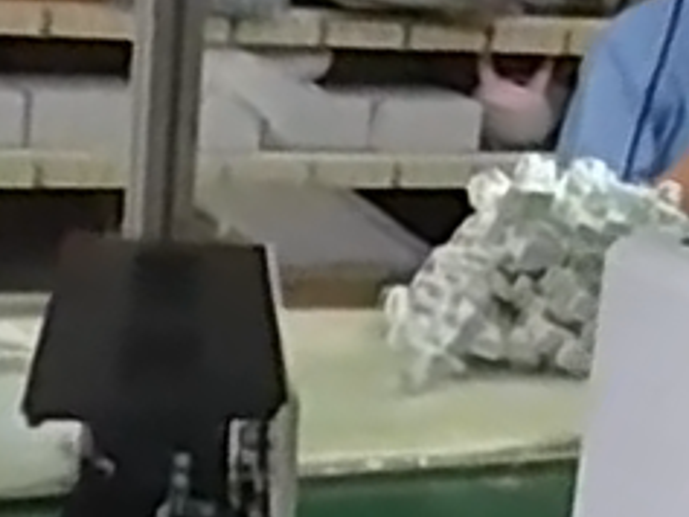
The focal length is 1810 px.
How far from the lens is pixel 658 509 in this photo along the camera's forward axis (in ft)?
2.188

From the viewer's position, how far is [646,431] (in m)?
0.675

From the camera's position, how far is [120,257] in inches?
45.45

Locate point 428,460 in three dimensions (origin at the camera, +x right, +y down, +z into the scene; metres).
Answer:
(0.066, 0.157, 1.412)

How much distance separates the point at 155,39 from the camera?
4.151 ft

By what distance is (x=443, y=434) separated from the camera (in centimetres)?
146.2

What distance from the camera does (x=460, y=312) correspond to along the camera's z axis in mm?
1651

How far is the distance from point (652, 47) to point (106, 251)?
95.5cm

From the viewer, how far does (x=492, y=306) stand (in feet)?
5.413

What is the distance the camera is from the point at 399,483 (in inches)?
53.99

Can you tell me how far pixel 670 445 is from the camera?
0.663 m

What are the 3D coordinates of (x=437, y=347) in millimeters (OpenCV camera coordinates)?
(83, 79, 1621)

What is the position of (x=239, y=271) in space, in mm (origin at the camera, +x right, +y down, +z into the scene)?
(-66, 8, 1147)

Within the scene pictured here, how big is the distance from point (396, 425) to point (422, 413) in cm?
5.1
